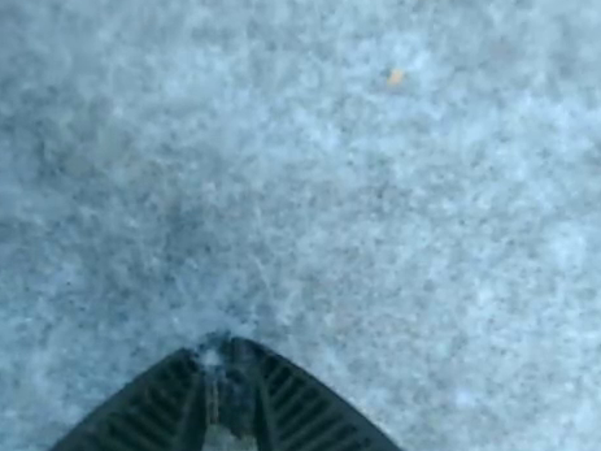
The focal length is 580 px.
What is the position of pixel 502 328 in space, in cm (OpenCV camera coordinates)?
(4.0, 2.0, 11.8)

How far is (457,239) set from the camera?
0.382 feet

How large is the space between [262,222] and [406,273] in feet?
0.099

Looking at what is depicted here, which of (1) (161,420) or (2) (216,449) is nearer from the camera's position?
(1) (161,420)

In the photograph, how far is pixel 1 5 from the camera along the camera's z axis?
0.358ft

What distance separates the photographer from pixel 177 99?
111mm

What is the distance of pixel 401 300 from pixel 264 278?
0.091 feet

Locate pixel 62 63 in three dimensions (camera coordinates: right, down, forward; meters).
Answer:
(-0.045, -0.031, 0.111)

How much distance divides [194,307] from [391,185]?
0.046m

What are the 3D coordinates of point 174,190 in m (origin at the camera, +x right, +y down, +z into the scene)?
(-0.025, -0.007, 0.114)

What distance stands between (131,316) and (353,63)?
66 millimetres

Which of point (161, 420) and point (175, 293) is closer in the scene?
point (161, 420)

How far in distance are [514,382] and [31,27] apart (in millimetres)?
117

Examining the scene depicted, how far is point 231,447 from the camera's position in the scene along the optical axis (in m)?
0.118

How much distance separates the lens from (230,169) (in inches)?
4.47

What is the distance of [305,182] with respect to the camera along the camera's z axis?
114 millimetres

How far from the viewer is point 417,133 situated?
11.5cm

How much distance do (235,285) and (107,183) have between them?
3.2cm

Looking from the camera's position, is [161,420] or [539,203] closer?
[161,420]

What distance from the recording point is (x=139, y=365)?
0.387 ft

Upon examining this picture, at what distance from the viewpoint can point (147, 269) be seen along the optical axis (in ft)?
0.379
